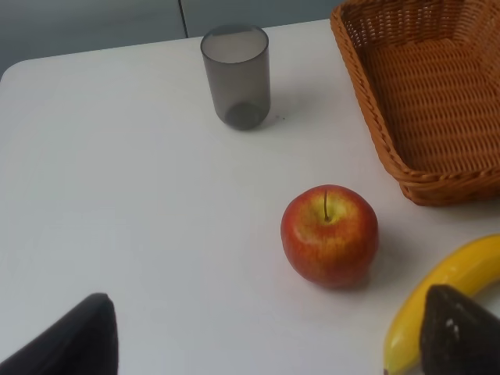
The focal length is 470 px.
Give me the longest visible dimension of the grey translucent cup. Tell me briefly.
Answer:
About 0.112m.
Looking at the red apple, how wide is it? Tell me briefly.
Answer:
Something like 0.079m.
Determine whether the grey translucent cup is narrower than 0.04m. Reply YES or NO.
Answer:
NO
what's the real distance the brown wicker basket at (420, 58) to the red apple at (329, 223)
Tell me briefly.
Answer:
The distance is about 0.326m.
